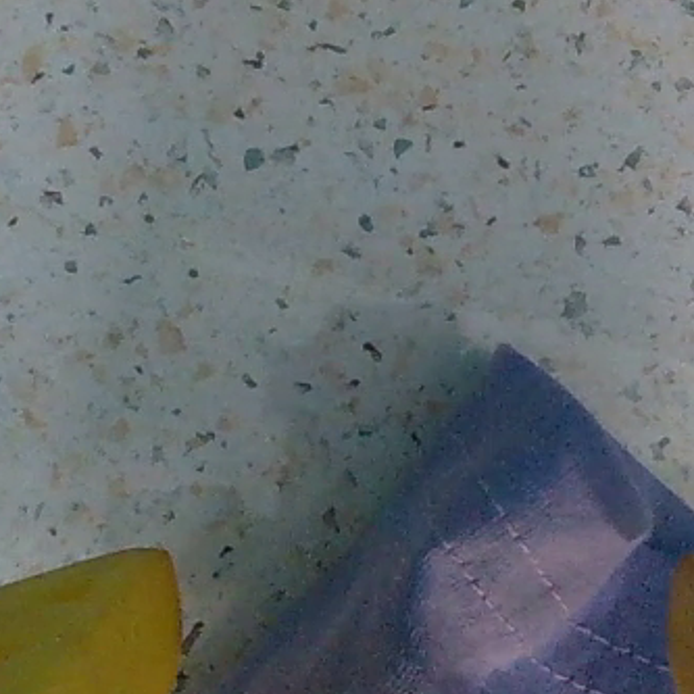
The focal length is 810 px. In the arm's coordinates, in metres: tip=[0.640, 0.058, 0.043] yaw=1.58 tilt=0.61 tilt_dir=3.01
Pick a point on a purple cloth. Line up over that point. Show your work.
Purple cloth: at (478, 655)
Where the gripper would land: (418, 589)
Offset right in the picture: about 0.008 m
Offset up in the picture: about -0.008 m
Picture right, in the arm's axes = (cos(yaw), sin(yaw)) = (cos(1.58), sin(1.58)) = (-0.009, 1.000)
Picture up, in the arm's axes = (-sin(yaw), cos(yaw)) = (-1.000, -0.009)
Move = offset right * picture right + offset up * picture up = 0.008 * (-0.009, 1.000) + (-0.008) * (-1.000, -0.009) = (0.008, 0.008) m
New position = tip + move = (0.640, 0.058) + (0.008, 0.008) = (0.648, 0.066) m
Length of the move = sqrt(0.008^2 + 0.008^2) = 0.011 m
Lined up before moving (within 0.02 m)? 0.011 < 0.02, so yes
